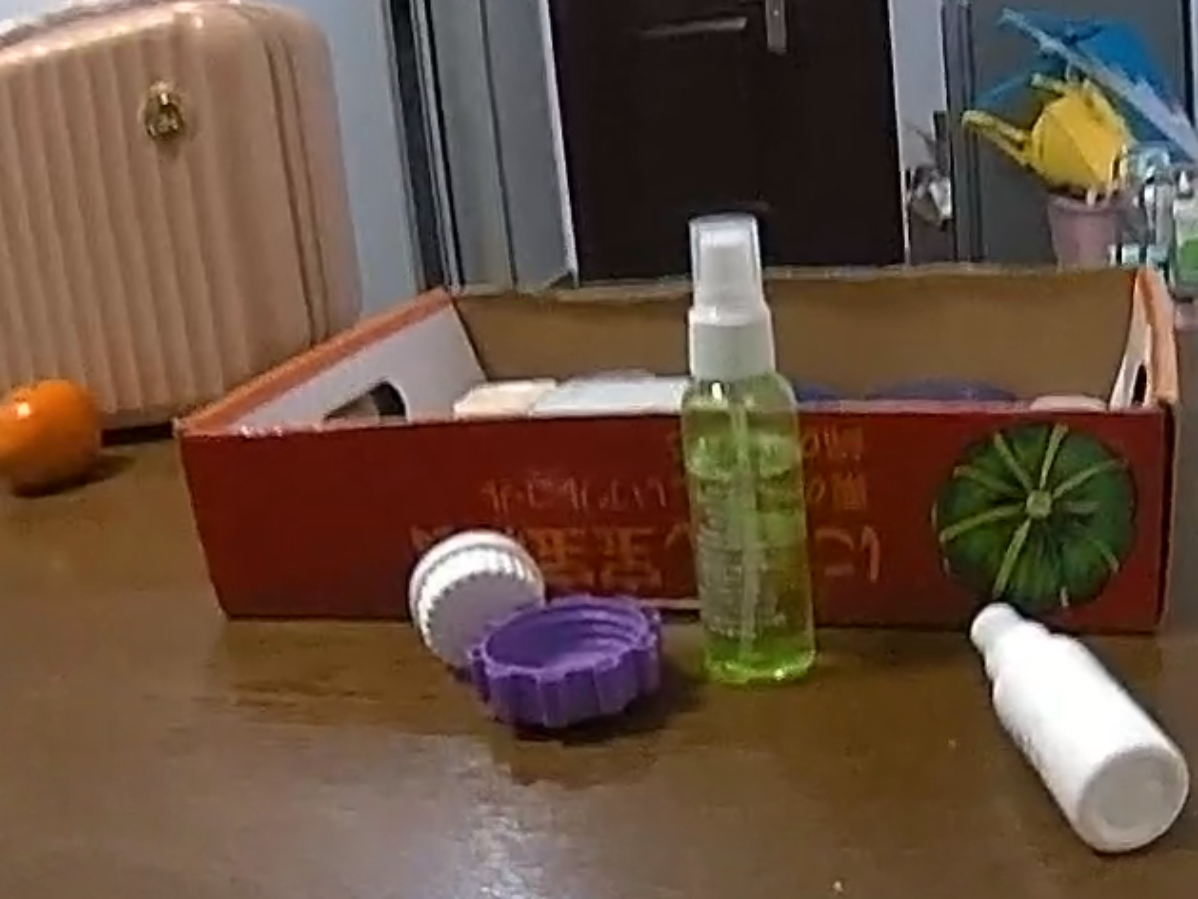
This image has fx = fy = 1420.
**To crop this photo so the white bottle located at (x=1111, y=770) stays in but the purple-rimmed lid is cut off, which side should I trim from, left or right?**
left

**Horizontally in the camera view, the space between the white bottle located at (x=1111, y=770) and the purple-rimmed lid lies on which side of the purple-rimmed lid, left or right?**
right

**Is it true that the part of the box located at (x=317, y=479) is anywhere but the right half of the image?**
yes

